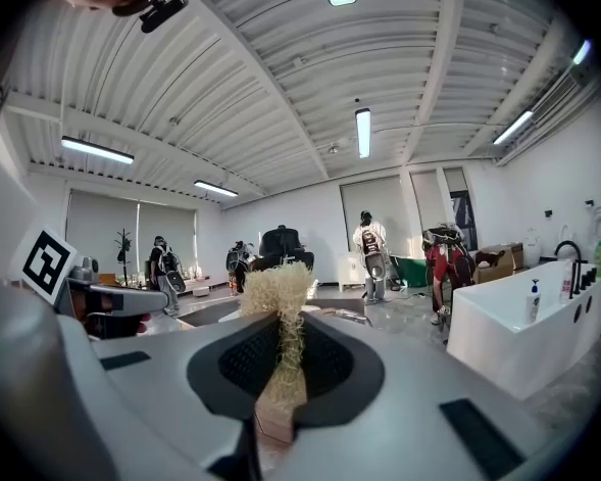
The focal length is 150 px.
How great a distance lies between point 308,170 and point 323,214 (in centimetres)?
118.9

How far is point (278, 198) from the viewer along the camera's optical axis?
4.37 meters

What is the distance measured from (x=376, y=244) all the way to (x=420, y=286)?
1.38 m

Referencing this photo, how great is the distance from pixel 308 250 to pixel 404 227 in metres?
2.43

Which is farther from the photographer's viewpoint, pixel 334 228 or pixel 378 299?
pixel 334 228

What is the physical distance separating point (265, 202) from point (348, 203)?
93.98 inches

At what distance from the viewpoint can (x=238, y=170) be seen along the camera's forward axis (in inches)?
122.89

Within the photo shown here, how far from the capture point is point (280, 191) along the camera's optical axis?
4.27 meters

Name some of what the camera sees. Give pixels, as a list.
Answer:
- single scrub brush (277, 290)

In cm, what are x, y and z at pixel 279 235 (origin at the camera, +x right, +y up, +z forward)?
(-14.9, 3.5, 106.0)

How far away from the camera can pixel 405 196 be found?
3226 millimetres

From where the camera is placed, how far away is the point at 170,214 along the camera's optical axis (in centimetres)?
358.0

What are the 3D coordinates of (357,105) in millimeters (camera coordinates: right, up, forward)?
(830, 1892, 1691)

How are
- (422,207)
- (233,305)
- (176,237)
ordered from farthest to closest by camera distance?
(176,237) > (422,207) > (233,305)

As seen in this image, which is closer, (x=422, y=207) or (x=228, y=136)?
(x=228, y=136)

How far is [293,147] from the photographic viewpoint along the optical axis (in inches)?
103.49

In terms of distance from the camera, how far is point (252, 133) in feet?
6.83

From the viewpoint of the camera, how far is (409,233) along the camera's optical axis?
3244 millimetres
